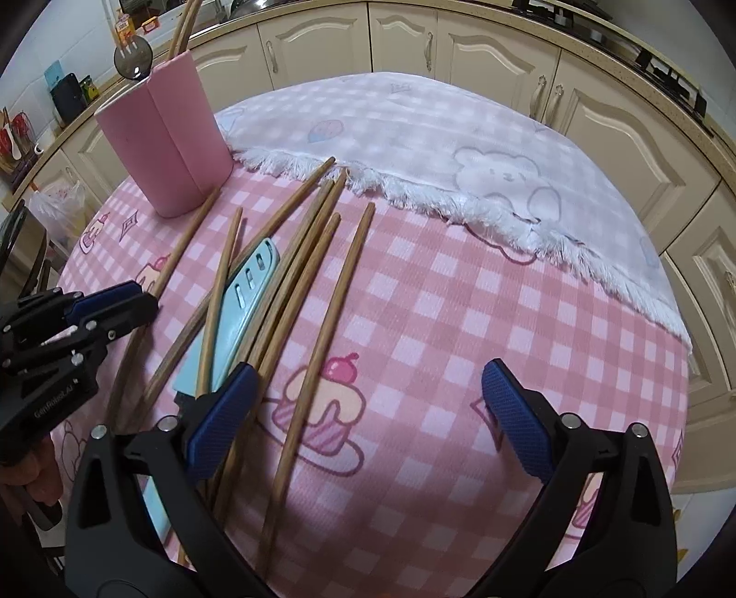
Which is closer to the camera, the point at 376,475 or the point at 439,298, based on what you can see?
the point at 376,475

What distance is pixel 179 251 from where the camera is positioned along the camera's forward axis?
0.157 meters

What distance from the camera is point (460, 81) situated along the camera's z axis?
2.091 ft

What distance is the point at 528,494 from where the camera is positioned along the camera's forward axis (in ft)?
0.273

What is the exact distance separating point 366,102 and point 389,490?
0.288 m

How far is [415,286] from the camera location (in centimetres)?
13.6

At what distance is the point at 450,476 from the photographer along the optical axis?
0.093m

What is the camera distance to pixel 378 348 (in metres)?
0.123

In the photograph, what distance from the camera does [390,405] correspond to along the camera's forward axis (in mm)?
111

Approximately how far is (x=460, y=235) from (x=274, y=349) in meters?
0.112

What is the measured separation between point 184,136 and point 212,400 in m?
0.162

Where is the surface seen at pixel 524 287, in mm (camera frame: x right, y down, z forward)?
(79, 2, 132)

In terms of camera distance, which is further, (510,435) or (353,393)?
(353,393)

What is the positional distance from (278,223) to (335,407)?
108 mm

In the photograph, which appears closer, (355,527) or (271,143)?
(355,527)

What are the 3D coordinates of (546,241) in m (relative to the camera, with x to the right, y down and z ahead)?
(0.101, -0.024, 0.139)

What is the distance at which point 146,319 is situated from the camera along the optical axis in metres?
0.127
